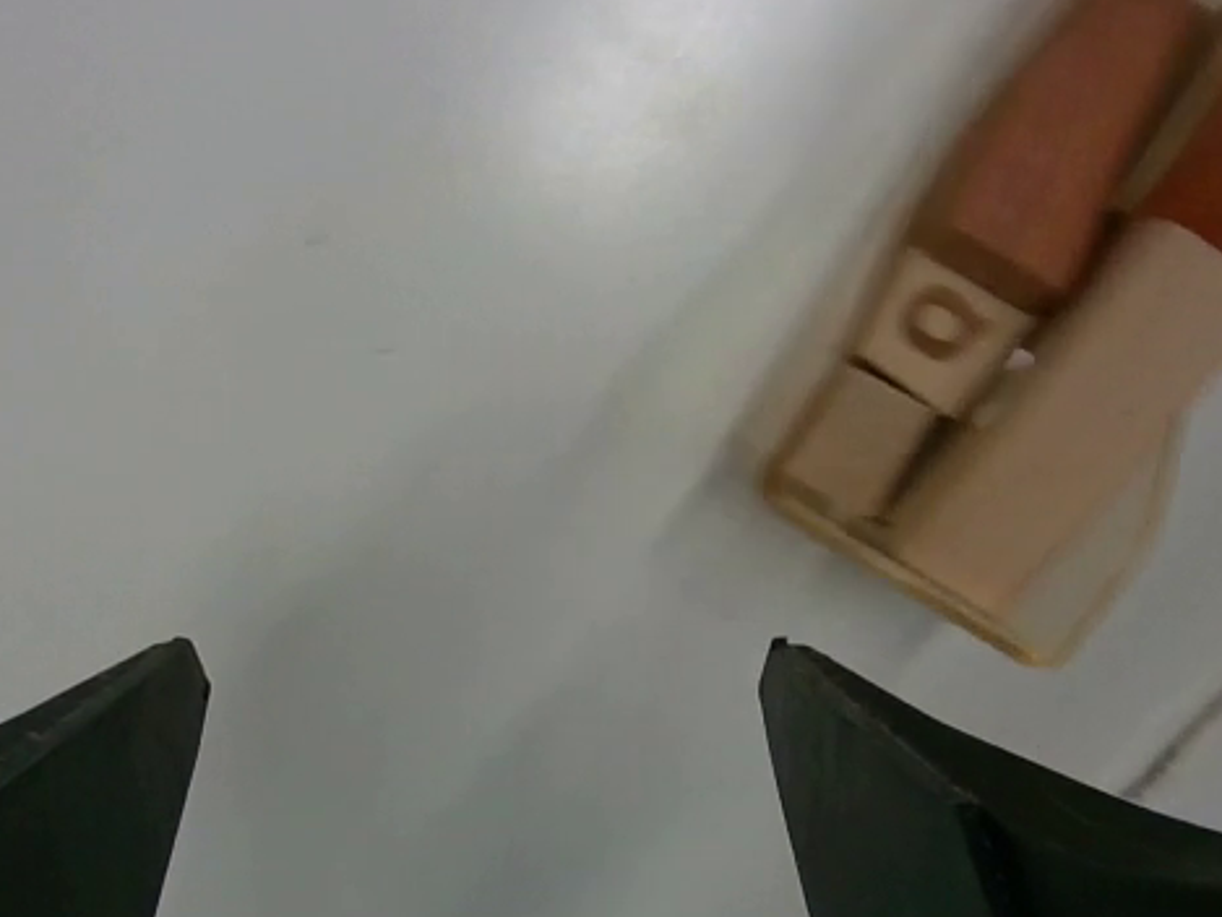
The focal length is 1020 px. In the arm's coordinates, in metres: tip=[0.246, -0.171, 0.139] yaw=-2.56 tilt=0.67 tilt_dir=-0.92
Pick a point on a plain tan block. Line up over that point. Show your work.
Plain tan block: at (939, 334)
Where the gripper would land: (525, 507)
Gap right in the picture ≈ 0.095 m
Gap up in the picture ≈ 0.046 m
Picture right, in the arm's axes = (cos(yaw), sin(yaw)) = (cos(-2.56), sin(-2.56)) = (-0.836, -0.549)
Picture up, in the arm's axes = (-sin(yaw), cos(yaw)) = (0.549, -0.836)
Move = gap right * picture right + gap up * picture up = 0.095 * (-0.836, -0.549) + 0.046 * (0.549, -0.836) = (-0.054, -0.091) m
Goal = tip + move = (0.246, -0.171) + (-0.054, -0.091) = (0.192, -0.262) m
Distance to move = sqrt((-0.054)^2 + (-0.091)^2) = 0.106 m
Lined up before the move (within 0.02 m)? 0.106 >= 0.02, so no
